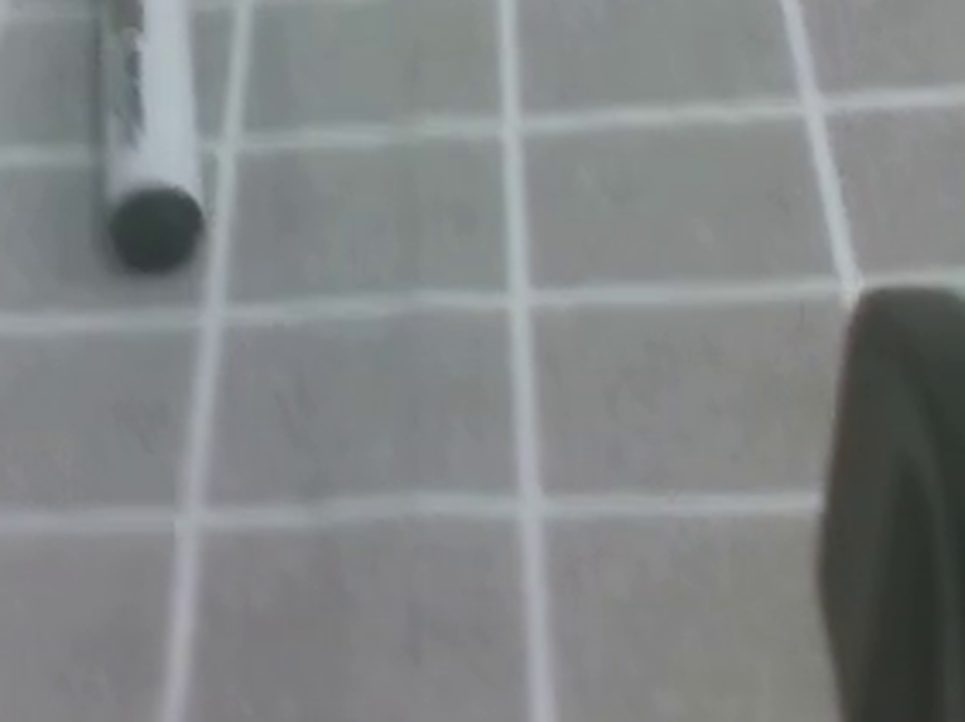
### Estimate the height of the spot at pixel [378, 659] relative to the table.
Its height is 0 millimetres.

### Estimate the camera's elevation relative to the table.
It's 233 millimetres up.

